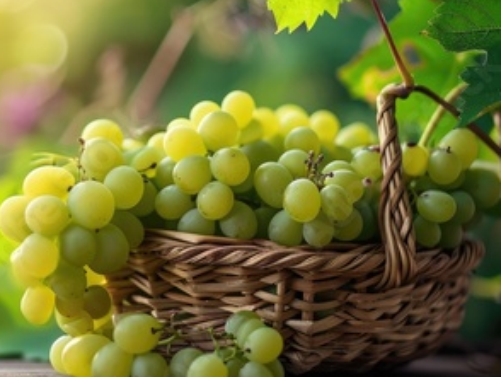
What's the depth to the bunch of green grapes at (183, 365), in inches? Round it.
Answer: 24in.
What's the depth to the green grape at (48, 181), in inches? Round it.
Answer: 25in.
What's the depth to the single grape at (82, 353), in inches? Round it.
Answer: 25in.
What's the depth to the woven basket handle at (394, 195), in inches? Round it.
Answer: 24in.
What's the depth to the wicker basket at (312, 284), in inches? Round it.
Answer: 24in.
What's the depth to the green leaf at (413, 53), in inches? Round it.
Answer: 31in.
